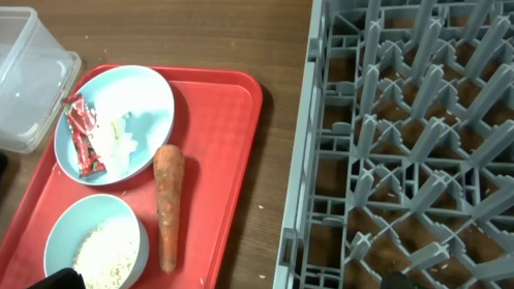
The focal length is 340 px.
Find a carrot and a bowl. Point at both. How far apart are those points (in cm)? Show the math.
Carrot: at (169, 159), depth ≈ 39.1 cm
Bowl: at (100, 206), depth ≈ 39.0 cm
Offset across the image ≈ 9.7 cm
Depth offset = 39.1 − 39.0 = 0.1 cm
Total distance = √(offset across the image² + depth offset²) = √(9.7² + 0.1²) = 9.7 cm
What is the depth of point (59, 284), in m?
0.082
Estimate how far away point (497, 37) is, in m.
0.303
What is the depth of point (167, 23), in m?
0.540
